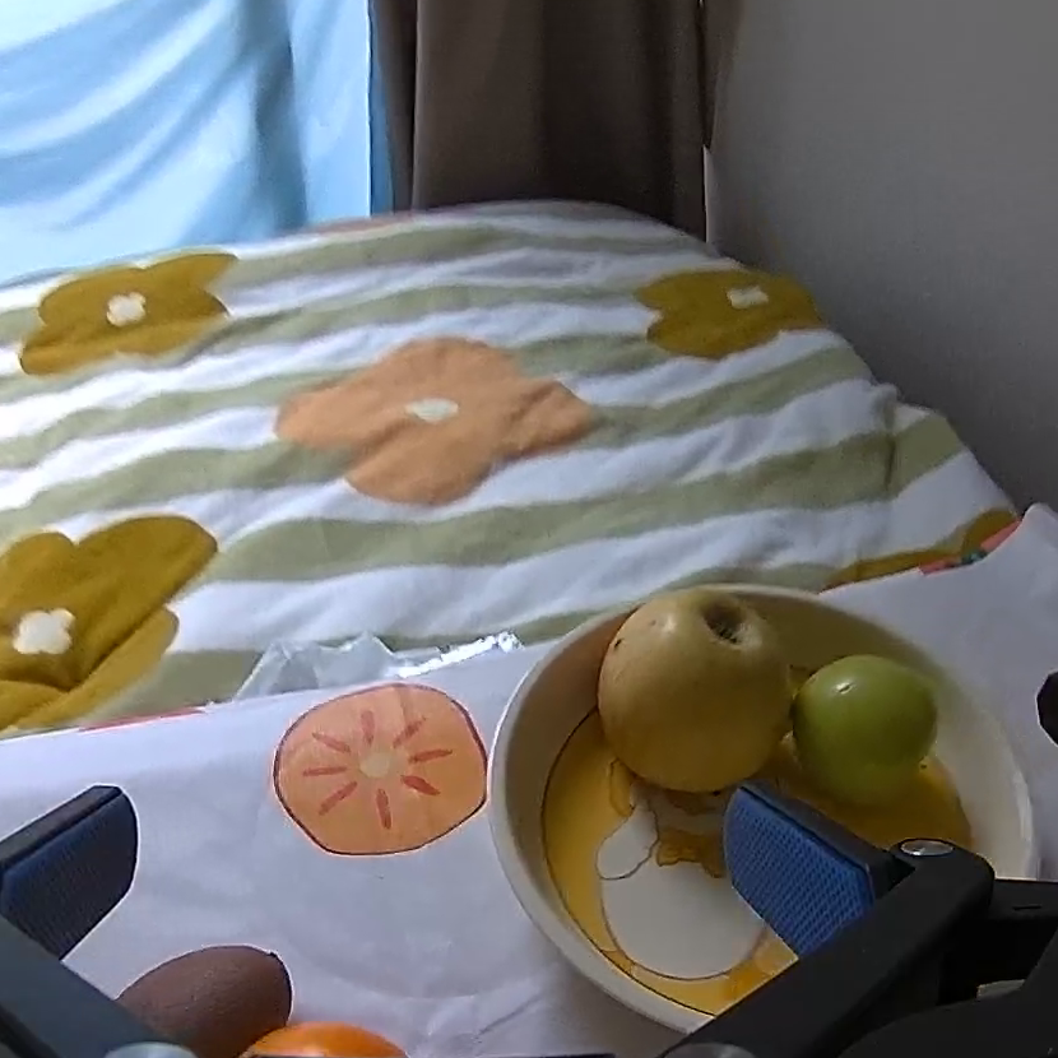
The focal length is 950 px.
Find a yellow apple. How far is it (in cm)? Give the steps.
Position in the image: (697, 687)
Endpoints: (695, 590), (695, 792)
Span in pixels = 792 - 590 = 202 px
True span ≈ 7.1 cm
Distance from the camera = focal length × true span / span in pixels = 950 × 7.1 / 202 = 33.4 cm
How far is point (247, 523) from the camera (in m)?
0.782
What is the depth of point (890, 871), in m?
0.097
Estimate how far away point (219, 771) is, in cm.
36.6
